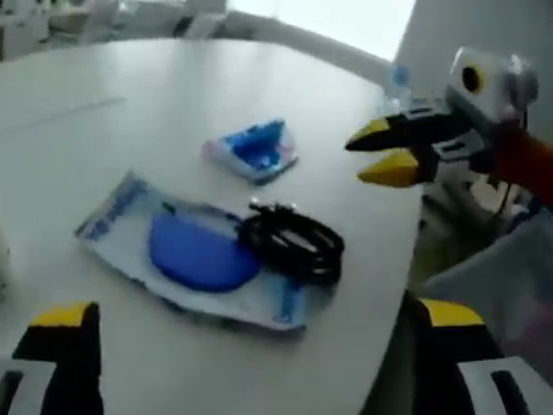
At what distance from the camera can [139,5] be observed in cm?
184.9

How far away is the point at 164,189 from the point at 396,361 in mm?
314

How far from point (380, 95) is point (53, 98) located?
142.5cm

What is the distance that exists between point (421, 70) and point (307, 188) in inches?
82.63

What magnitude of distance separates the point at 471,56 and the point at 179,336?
338mm

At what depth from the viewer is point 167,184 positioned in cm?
32.0

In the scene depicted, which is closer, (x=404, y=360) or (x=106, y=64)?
(x=404, y=360)

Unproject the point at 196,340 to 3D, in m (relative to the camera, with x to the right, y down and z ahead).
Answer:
(-0.059, 0.103, 0.193)

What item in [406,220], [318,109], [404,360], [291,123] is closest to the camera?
[404,360]

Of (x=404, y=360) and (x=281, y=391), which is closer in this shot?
(x=281, y=391)

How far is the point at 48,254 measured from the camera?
0.19 metres

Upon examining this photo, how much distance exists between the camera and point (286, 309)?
0.22 metres

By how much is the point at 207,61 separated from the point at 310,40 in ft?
5.61

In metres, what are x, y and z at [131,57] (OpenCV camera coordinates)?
(-0.459, -0.477, 0.718)

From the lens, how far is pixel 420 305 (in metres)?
0.11

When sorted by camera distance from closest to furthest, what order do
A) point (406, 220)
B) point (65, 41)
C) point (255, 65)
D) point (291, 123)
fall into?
point (406, 220), point (291, 123), point (255, 65), point (65, 41)

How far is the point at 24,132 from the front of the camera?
0.971 ft

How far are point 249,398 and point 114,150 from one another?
0.34 m

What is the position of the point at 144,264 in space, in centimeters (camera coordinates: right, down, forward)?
(-11.1, 5.1, 21.7)

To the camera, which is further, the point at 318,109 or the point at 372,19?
the point at 372,19

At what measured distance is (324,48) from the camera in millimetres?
2139

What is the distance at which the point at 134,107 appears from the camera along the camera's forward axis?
0.45 m

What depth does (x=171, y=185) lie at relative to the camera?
0.32 m
